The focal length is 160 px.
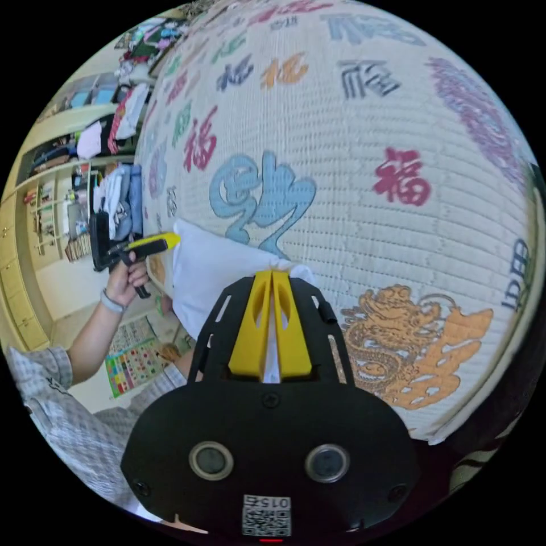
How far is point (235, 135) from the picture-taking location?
0.448 ft

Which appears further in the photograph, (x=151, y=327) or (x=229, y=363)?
(x=151, y=327)

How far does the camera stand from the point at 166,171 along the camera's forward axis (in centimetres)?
24.9

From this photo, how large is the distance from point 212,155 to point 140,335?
1870 mm

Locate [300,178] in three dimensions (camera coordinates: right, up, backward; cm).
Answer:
(2.1, 8.2, -11.8)

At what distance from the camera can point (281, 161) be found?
0.121 metres

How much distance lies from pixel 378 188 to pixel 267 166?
0.328 ft

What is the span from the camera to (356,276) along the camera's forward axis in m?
0.116

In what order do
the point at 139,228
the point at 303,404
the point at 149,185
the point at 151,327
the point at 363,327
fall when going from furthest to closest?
the point at 151,327 > the point at 139,228 > the point at 149,185 > the point at 363,327 > the point at 303,404

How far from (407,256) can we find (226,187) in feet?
0.630

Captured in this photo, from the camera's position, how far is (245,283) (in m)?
0.105

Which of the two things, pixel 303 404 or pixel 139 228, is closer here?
pixel 303 404

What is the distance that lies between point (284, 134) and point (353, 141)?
63 millimetres

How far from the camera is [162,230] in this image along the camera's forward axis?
32.0cm

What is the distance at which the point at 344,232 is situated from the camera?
11.2cm

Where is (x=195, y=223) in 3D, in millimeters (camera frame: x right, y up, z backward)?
(-122, 83, -220)

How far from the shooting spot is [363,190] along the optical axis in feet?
0.308

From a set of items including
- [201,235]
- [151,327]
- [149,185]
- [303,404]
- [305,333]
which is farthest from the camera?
[151,327]

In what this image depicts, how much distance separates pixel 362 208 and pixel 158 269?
52.3 cm

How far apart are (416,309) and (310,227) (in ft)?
0.354

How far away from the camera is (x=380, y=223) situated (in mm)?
95

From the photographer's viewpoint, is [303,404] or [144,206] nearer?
[303,404]

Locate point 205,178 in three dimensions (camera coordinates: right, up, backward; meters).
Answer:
(-0.096, 0.135, -0.182)
